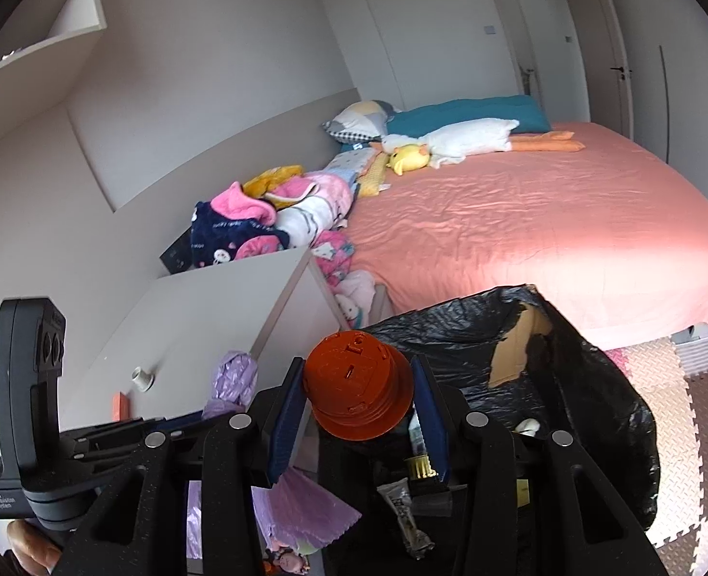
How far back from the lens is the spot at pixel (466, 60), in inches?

Roughly 79.7 inches.

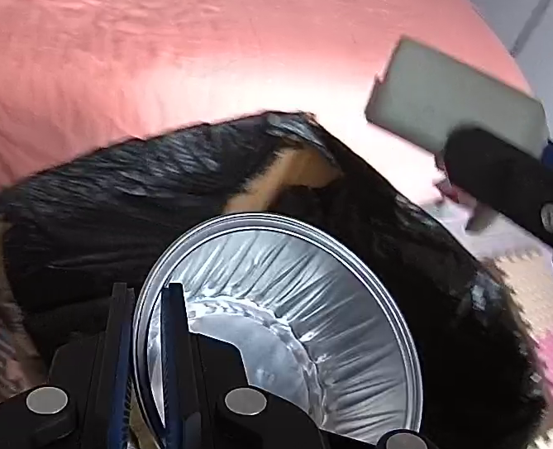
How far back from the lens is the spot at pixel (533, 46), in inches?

Roughly 76.4 inches.

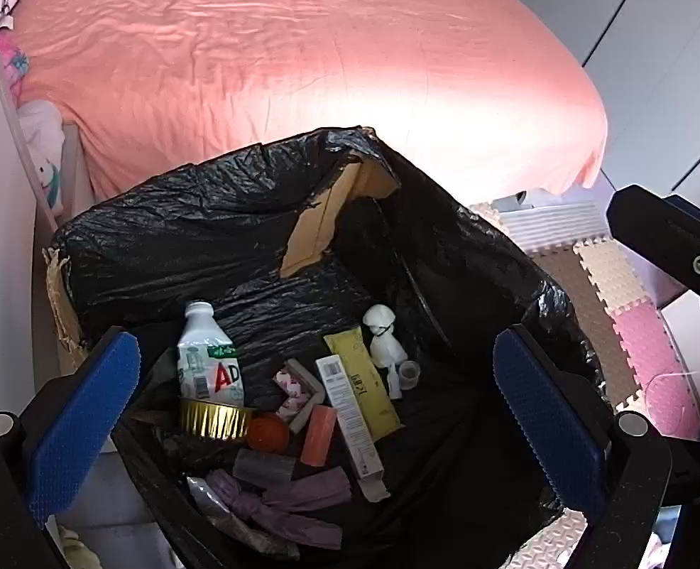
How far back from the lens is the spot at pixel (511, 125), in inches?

Roughly 39.9 inches.

